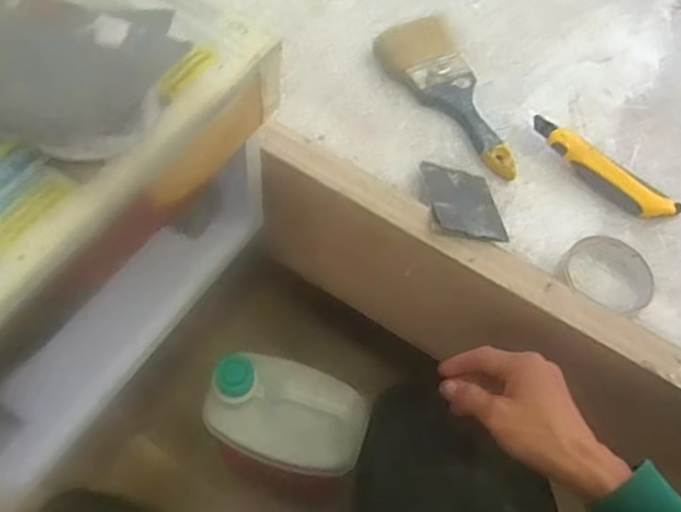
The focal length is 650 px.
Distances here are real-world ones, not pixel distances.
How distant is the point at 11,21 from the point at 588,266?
529 mm

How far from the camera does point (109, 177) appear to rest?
1.284ft

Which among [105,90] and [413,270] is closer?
[105,90]

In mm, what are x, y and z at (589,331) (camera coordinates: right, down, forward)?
(211, 64, 553)

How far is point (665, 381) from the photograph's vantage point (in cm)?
53.9

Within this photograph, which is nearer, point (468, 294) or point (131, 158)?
point (131, 158)

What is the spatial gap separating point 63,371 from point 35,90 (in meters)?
0.314

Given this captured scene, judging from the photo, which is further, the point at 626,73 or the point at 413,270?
the point at 626,73

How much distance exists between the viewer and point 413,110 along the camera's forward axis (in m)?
0.711

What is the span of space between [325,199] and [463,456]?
30.1cm

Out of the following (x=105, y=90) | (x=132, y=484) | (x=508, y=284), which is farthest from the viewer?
(x=132, y=484)

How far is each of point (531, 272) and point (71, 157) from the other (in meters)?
0.386

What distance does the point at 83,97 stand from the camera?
36.6cm

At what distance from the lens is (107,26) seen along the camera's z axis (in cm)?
39.0

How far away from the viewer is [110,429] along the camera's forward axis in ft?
2.798

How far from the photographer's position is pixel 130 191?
403mm

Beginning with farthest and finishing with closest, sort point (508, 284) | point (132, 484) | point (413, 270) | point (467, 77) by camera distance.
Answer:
point (132, 484), point (467, 77), point (413, 270), point (508, 284)

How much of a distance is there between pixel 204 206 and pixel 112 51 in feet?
0.921

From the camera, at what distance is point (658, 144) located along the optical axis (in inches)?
28.60

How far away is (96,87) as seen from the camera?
0.370 meters

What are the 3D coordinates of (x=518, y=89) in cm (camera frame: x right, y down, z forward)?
(20.3, -19.0, 74.3)

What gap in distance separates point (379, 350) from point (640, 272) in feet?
1.333

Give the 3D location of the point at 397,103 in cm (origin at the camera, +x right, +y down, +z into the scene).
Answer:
(6.2, -16.7, 71.2)
